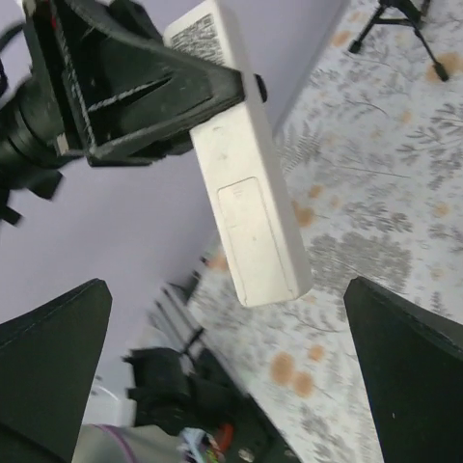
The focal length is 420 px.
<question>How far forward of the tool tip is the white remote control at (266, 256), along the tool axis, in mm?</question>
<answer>Roughly 38 mm</answer>
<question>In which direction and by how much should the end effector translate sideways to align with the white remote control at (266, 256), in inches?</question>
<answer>Right 0.7 in</answer>
